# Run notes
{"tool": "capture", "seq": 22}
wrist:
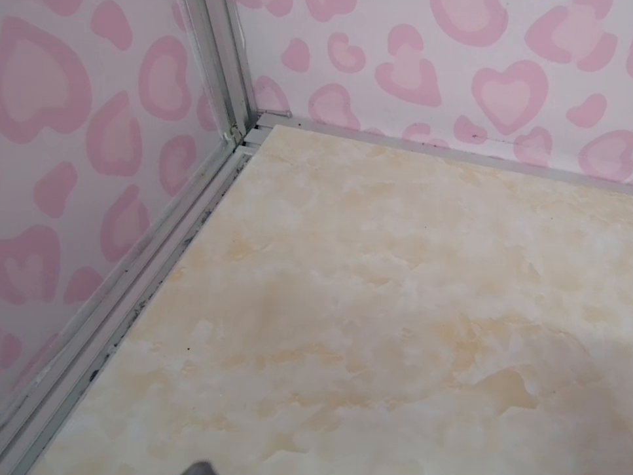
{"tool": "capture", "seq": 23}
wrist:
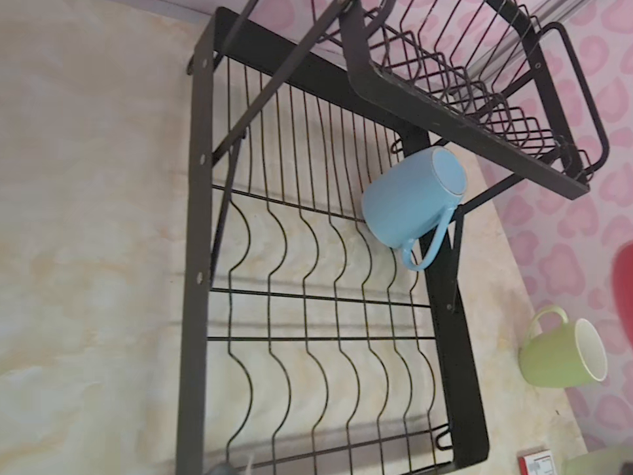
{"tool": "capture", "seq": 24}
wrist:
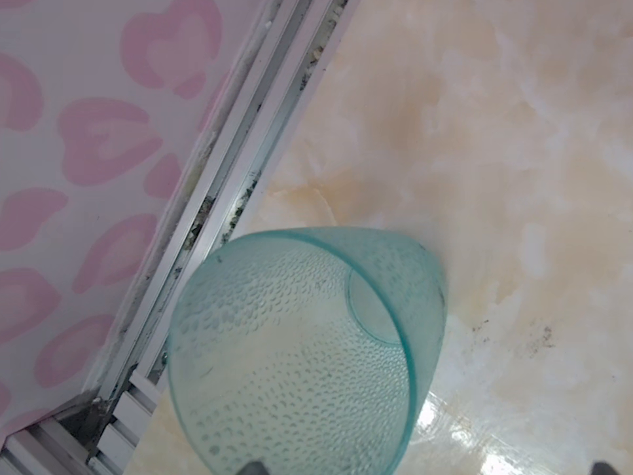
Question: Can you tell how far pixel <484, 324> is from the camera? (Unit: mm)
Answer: 213

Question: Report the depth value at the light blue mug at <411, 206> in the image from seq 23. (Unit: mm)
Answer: 458

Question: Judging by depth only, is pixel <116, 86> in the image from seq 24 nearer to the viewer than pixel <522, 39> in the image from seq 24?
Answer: No

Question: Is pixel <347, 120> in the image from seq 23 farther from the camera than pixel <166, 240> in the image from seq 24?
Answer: Yes

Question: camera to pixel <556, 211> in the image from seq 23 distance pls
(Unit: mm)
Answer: 704

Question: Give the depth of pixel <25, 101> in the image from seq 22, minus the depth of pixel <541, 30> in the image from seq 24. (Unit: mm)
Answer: 156

